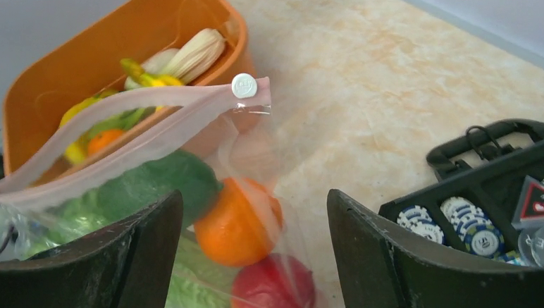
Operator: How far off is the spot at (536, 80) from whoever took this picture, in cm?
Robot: Maybe 45 cm.
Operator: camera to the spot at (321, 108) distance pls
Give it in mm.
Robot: Maybe 516 mm.
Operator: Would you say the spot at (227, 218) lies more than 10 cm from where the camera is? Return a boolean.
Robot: True
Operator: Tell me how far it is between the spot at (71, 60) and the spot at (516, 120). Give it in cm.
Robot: Somewhere around 70 cm.
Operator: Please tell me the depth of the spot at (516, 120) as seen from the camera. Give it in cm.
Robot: Roughly 41 cm from the viewpoint.
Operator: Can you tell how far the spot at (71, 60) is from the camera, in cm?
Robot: About 52 cm from the camera.
